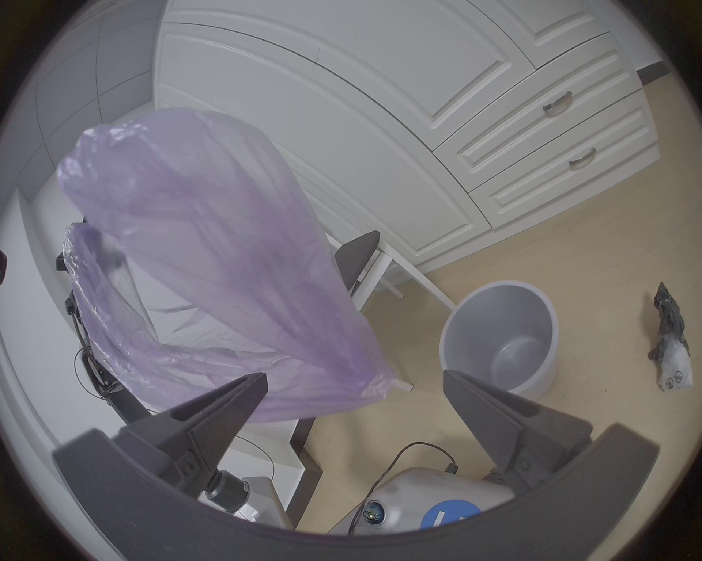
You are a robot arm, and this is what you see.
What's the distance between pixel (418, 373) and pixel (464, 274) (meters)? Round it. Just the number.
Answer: 0.44
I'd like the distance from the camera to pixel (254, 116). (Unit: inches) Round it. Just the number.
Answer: 21
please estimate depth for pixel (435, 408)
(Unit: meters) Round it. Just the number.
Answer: 0.49
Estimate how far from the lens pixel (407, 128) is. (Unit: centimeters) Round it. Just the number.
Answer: 45
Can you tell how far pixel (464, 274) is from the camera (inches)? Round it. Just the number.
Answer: 28
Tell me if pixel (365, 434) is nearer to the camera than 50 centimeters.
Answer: No.
